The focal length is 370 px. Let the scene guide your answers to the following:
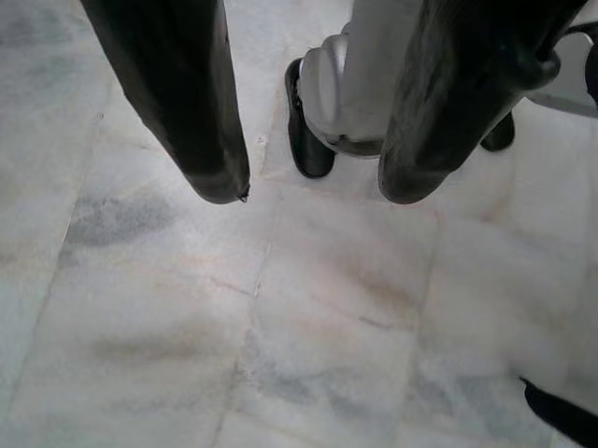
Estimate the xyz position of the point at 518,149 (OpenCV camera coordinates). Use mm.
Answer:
(370, -136, 642)

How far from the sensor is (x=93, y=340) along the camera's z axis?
0.58m

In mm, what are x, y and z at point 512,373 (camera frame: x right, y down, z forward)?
(351, 240, 624)

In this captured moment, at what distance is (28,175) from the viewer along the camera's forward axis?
590mm

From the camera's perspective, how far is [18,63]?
0.60 meters

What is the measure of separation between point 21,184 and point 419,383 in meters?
0.71

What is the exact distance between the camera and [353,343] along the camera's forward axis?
2.000 ft

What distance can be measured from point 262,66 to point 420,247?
39.4cm

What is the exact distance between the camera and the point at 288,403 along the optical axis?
1.956 feet

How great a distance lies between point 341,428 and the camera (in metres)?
0.60

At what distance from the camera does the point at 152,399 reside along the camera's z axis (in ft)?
1.91

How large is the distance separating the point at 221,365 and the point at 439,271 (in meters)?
0.38

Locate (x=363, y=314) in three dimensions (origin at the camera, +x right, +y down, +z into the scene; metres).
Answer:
(0.101, 0.138, 0.613)

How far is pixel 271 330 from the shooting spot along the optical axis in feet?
1.97

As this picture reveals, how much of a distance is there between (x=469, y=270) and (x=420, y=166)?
1.994ft

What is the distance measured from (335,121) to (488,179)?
44.3 cm

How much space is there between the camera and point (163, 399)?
584 mm

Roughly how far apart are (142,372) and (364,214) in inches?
17.00
